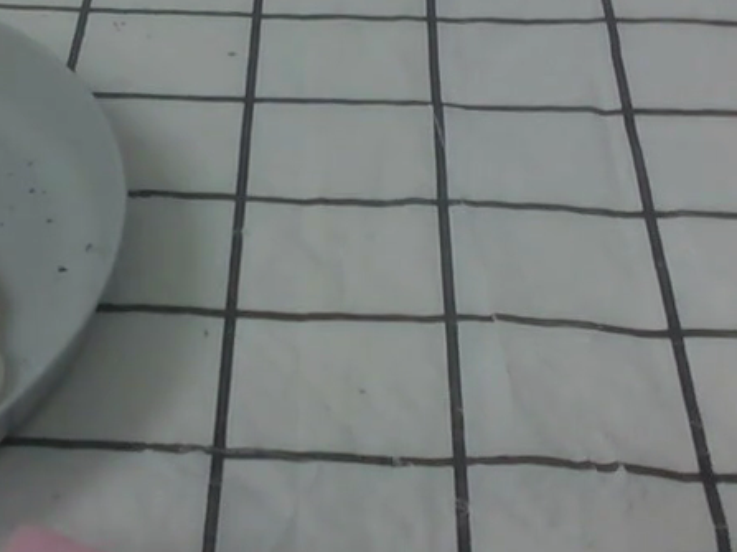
The spot at (269, 449) is at a depth of 30 cm.
From the spot at (719, 345) to the spot at (343, 70) it is 13 cm.
The spot at (343, 70) appears at a camera distance of 39 cm.
Straight-line distance, the spot at (577, 297) to the spot at (729, 529): 7 cm.
The spot at (577, 297) sits 33 cm from the camera.
